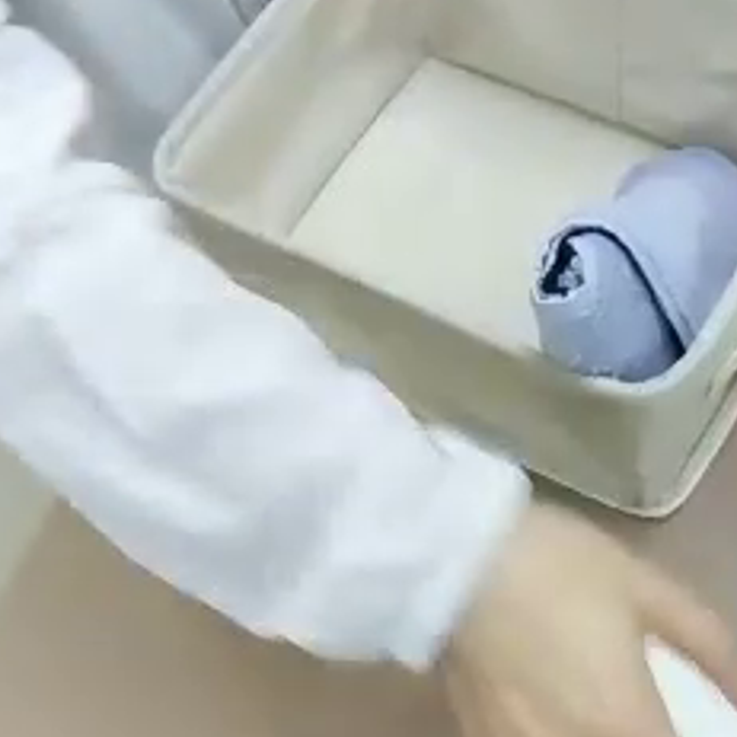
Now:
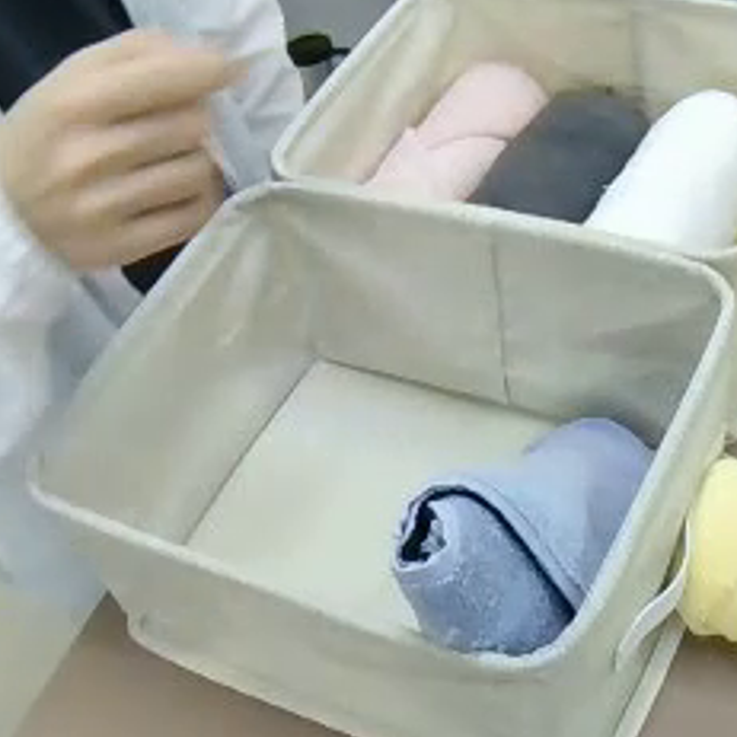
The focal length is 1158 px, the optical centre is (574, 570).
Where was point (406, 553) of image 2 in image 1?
[547, 286]
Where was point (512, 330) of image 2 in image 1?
[631, 56]
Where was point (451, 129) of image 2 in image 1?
out of view
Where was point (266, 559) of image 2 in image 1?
[369, 252]
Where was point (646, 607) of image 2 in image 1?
out of view
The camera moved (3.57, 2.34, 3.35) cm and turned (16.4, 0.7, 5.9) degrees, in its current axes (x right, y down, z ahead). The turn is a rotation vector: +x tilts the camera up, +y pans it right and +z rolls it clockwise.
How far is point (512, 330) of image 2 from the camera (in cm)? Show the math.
Same point in image 1: (631, 56)
Lens distortion: too large to triangulate
Depth by eye ≈ 59.1 cm
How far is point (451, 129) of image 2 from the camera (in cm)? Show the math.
Same point in image 1: out of view, so can't triangulate
Depth by eye ≈ 68.8 cm
